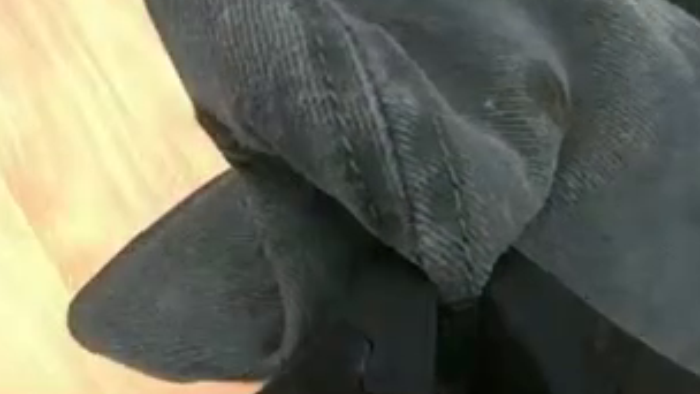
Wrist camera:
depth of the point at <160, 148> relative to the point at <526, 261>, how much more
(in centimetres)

15.4 cm

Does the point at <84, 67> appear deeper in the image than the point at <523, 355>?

Yep

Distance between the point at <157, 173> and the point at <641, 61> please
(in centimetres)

16.6 cm

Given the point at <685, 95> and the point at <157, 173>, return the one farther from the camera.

The point at <157, 173>

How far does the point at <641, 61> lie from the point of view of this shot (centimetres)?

12.2 cm

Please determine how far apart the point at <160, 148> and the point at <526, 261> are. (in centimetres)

17.7 cm

